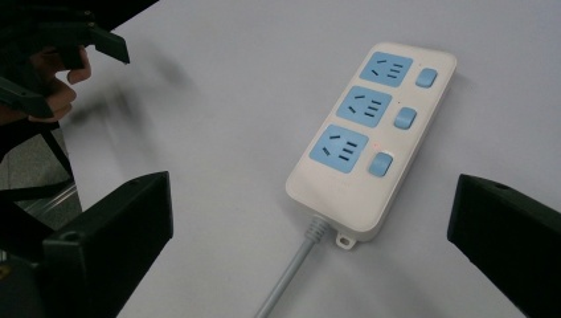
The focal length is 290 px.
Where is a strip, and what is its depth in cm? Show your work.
Location: (375, 135)
Endpoints: (299, 159), (391, 204)
Span in the image = sqrt((391 - 299)^2 + (204 - 159)^2) = 102 px
Physical span ≈ 7.1 cm
Distance from the camera = focal length * physical span / span in the image = 290 * 7.1 / 102 = 20.2 cm
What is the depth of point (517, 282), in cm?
7.1
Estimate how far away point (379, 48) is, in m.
0.25
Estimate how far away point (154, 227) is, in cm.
8.0
